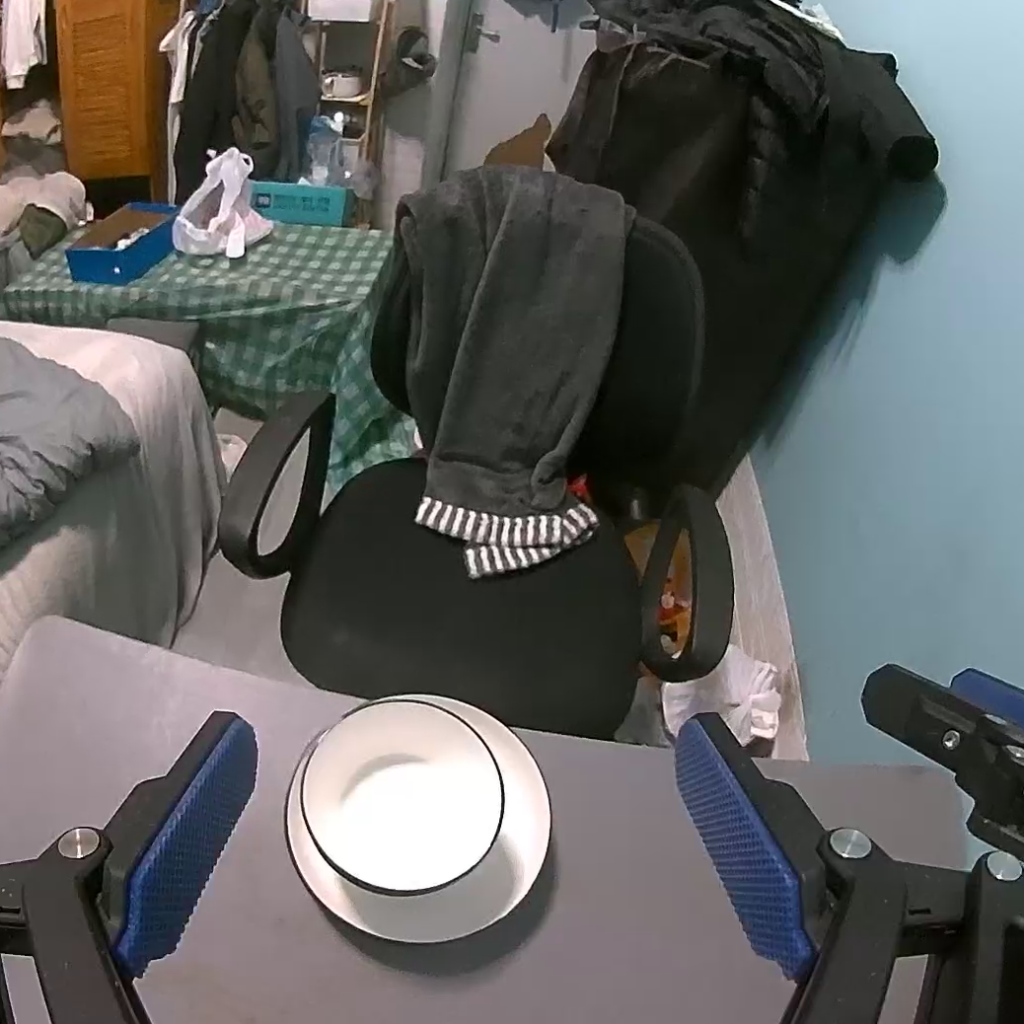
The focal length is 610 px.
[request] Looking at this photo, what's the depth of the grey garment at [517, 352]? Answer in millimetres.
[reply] 751
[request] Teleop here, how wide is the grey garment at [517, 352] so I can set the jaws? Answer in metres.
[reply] 0.254
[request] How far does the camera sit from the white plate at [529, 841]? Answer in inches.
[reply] 14.0
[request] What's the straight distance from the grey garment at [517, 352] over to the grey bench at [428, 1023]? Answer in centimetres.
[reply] 72.7
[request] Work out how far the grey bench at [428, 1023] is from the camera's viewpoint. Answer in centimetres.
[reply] 31.3
